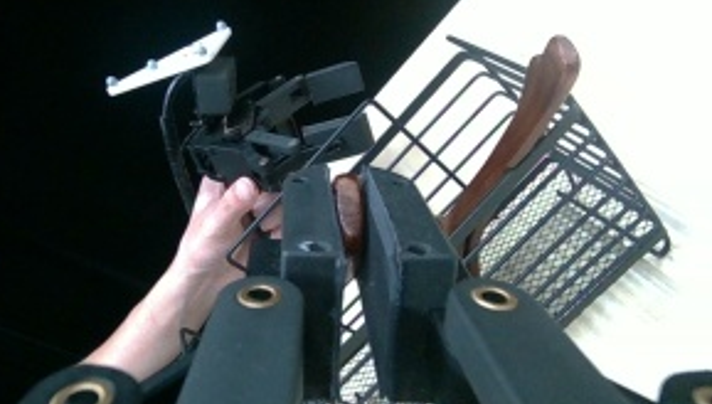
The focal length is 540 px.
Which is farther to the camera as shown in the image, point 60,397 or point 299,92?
point 299,92

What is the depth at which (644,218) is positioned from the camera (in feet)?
0.900

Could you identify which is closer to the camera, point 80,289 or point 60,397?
point 60,397

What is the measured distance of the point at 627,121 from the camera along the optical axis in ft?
1.121

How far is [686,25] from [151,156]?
968 millimetres

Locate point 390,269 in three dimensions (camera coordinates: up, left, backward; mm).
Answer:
(-10, -5, -81)

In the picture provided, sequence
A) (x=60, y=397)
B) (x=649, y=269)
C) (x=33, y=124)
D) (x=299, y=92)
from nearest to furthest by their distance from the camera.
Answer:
(x=60, y=397), (x=649, y=269), (x=299, y=92), (x=33, y=124)

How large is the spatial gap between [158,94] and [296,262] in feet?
3.339

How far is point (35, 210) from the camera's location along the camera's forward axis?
106.0cm

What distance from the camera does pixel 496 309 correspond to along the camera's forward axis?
70 millimetres

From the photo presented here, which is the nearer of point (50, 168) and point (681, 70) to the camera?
point (681, 70)

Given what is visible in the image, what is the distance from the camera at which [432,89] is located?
272 mm

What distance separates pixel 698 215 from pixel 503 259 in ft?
0.319

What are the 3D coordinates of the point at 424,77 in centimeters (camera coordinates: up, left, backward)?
(11.3, -6.1, -49.2)

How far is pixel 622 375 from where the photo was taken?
11.00 inches

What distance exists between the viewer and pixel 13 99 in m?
0.906

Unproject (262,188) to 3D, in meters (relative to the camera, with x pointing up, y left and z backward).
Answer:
(0.009, 0.059, -0.328)

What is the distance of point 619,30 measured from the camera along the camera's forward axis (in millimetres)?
376

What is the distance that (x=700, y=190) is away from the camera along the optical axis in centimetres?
29.7

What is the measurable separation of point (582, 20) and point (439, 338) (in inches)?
15.37

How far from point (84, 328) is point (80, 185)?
0.339 metres

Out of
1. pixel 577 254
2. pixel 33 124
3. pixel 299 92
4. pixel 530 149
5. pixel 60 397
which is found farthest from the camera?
pixel 33 124

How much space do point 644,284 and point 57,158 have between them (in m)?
1.041
